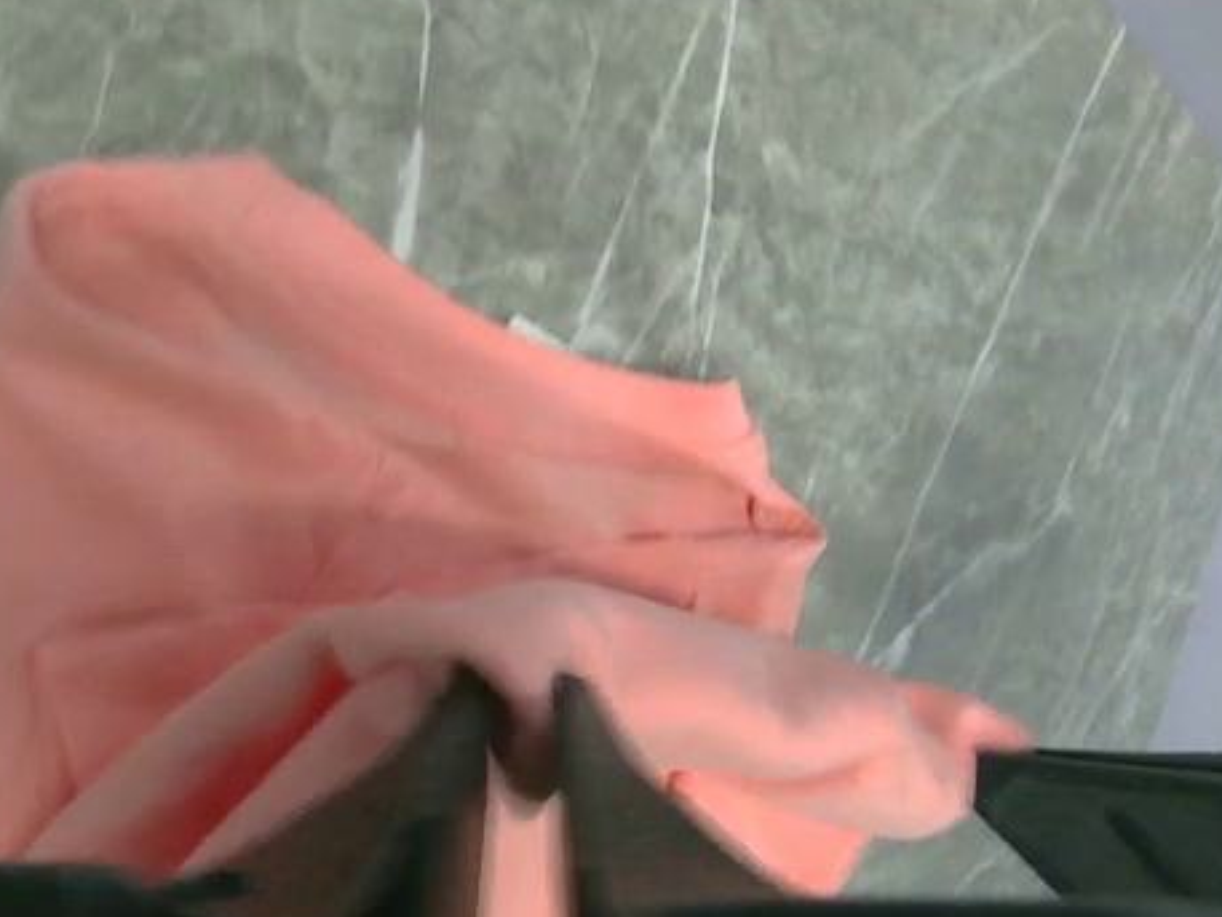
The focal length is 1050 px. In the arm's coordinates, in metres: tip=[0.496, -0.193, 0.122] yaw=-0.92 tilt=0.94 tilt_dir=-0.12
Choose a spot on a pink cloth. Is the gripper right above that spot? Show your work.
Pink cloth: pixel (244, 482)
Spot straight below the gripper: (524, 695)
Error right in the image: about 0.004 m
Error up in the image: about 0.018 m
Image right, in the arm's axes = (cos(yaw), sin(yaw)) = (cos(-0.92), sin(-0.92)) = (0.606, -0.796)
Image up, in the arm's axes = (-sin(yaw), cos(yaw)) = (0.796, 0.606)
Move = error right * image right + error up * image up = 0.004 * (0.606, -0.796) + 0.018 * (0.796, 0.606) = (0.017, 0.008) m
Target = tip + move = (0.496, -0.193) + (0.017, 0.008) = (0.513, -0.185) m
Distance to move = sqrt(0.017^2 + 0.008^2) = 0.019 m
Lined up (within 0.02 m)? 0.019 < 0.02, so yes
